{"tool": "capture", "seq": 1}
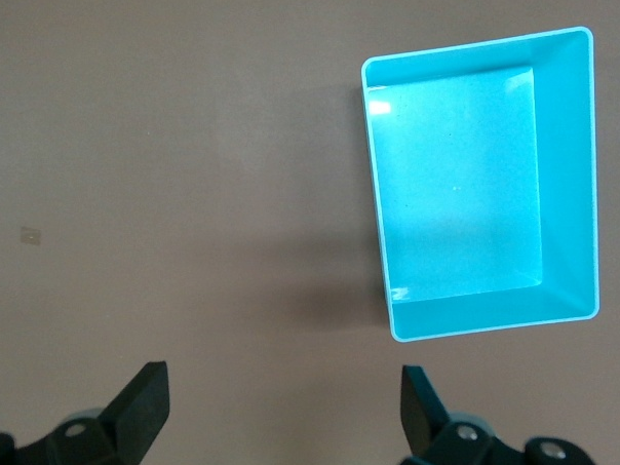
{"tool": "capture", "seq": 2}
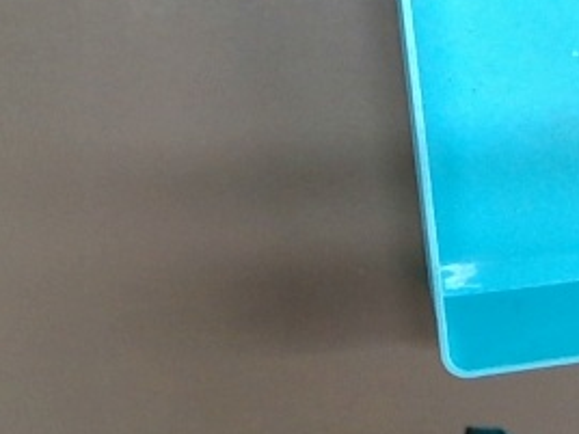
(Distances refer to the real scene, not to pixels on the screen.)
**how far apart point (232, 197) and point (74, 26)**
Approx. 0.150 m

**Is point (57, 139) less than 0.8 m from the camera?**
Yes

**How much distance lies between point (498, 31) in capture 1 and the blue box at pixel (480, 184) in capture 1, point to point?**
Approx. 0.194 m

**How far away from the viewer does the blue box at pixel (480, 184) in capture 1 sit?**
Approx. 0.529 m

